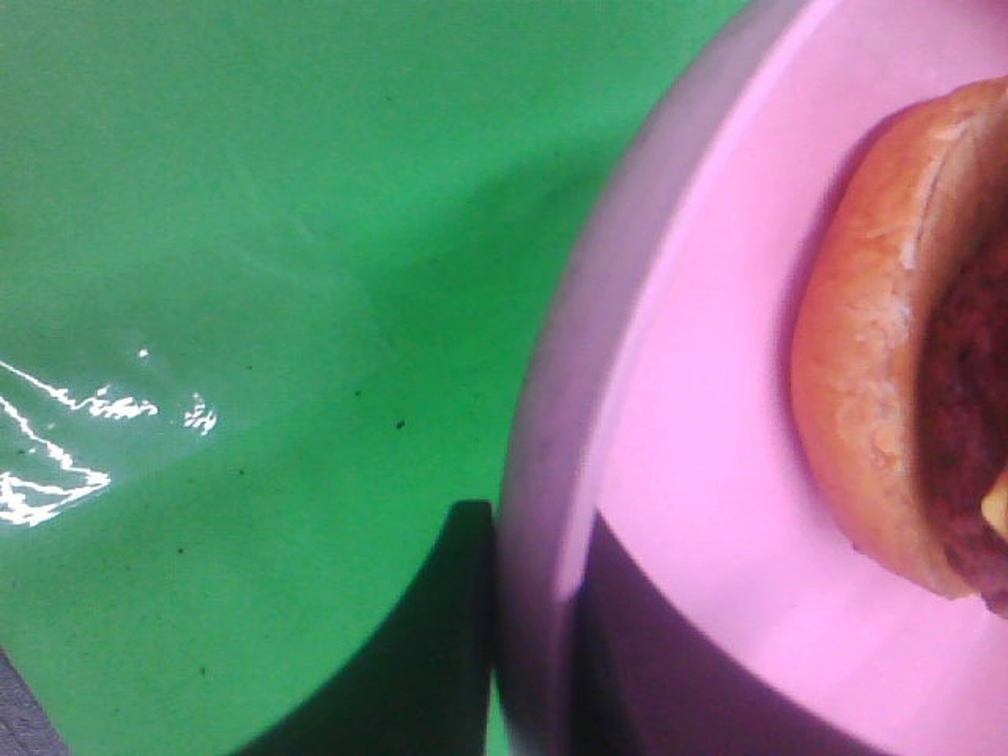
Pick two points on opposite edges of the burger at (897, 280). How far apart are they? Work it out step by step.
Physical size ≈ 8.4 cm
Endpoints: (897, 114), (897, 574)
Size in pixels = 574 − 114 = 460 px
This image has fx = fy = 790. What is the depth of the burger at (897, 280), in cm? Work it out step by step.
Depth = focal length × physical size ÷ size in pixels = 790 × 8.4 ÷ 460 = 14.4 cm
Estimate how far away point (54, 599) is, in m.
0.237
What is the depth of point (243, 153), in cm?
23.3
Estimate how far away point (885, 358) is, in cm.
13.4
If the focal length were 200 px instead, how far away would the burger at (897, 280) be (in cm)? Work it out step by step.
Depth = focal length × physical size ÷ size in pixels = 200 × 8.4 ÷ 460 = 3.7 cm
